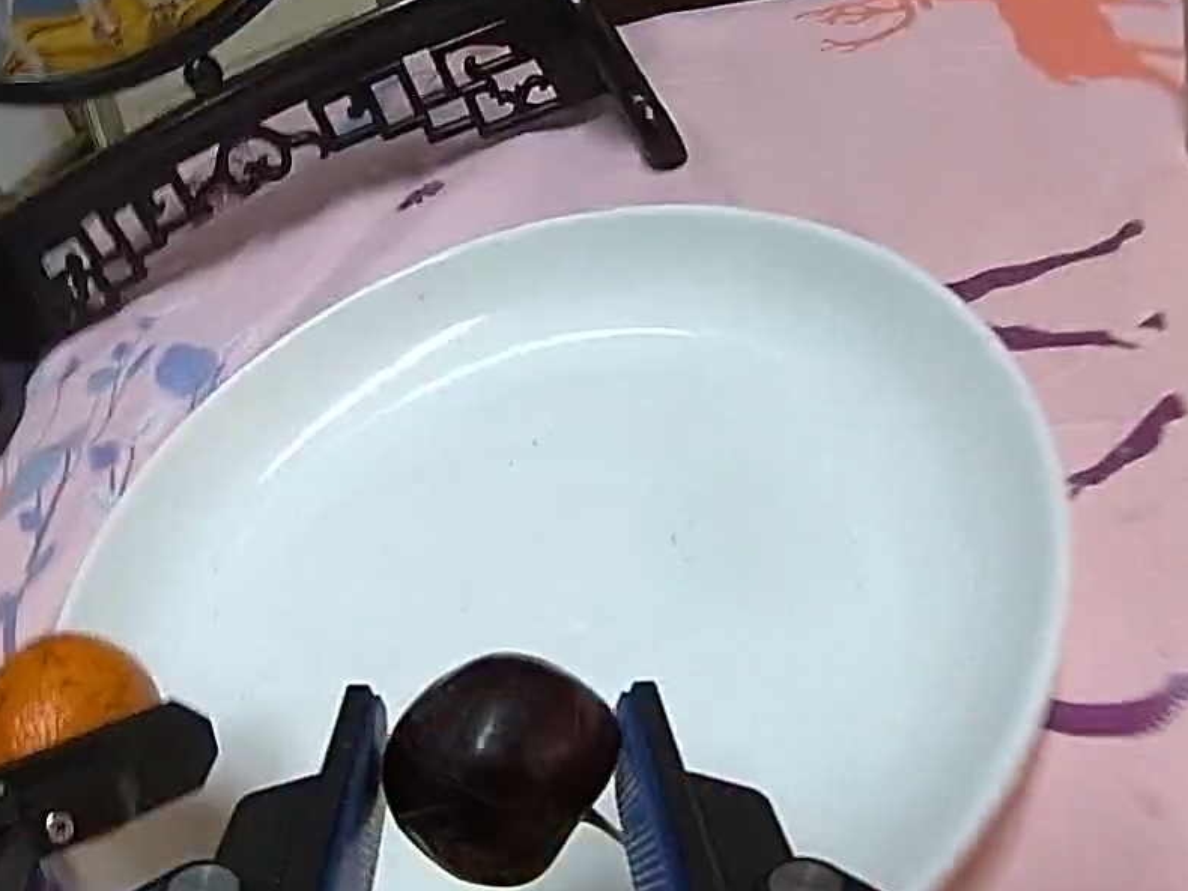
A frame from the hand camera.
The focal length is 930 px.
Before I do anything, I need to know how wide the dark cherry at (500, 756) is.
Close to 1.0 in.
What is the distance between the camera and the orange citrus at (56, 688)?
Around 6.4 in.
